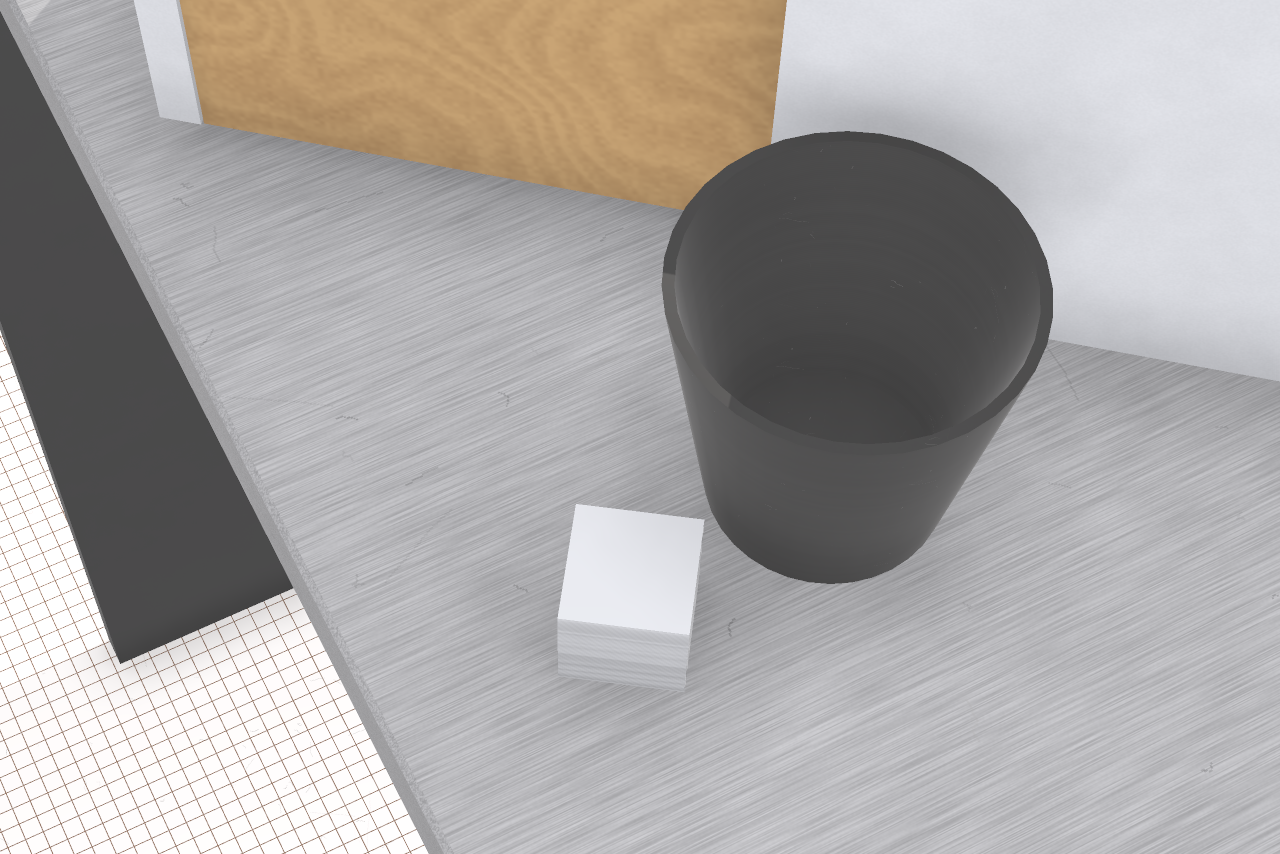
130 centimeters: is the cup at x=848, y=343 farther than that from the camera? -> Nope.
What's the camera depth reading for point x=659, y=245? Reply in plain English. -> Estimated at 69.7 centimeters.
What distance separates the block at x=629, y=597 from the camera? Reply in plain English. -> The block at x=629, y=597 sits about 60.4 centimeters away.
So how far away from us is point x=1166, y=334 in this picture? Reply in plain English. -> About 67.1 centimeters.
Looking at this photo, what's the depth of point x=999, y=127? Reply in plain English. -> Roughly 61.3 centimeters.
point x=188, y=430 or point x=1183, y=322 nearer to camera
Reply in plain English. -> It's point x=1183, y=322.
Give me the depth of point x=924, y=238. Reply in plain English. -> Point x=924, y=238 sits about 62.4 centimeters away.
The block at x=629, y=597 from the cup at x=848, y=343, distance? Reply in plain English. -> approx 10.3 centimeters
